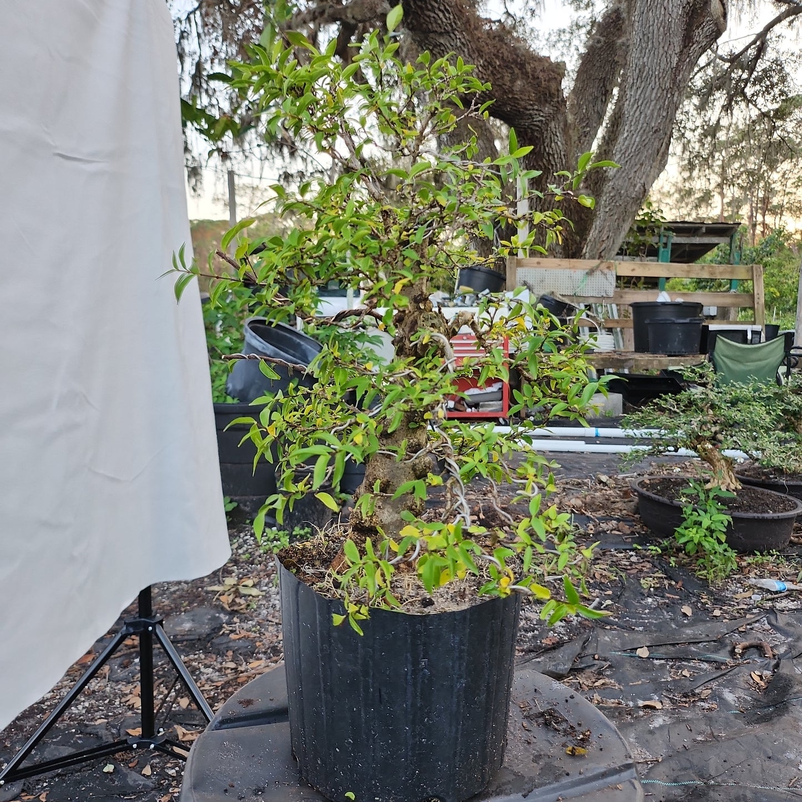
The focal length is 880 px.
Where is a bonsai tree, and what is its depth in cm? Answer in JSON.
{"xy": [397, 266], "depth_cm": 132.0}
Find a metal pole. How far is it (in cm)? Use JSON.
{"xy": [147, 667], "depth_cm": 160.5}
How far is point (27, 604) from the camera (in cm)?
127.1
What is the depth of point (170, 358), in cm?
150.6
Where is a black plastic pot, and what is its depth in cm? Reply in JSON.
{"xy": [241, 461], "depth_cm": 281.8}
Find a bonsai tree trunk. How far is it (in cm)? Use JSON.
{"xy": [398, 436], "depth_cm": 140.2}
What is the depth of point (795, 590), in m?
2.41
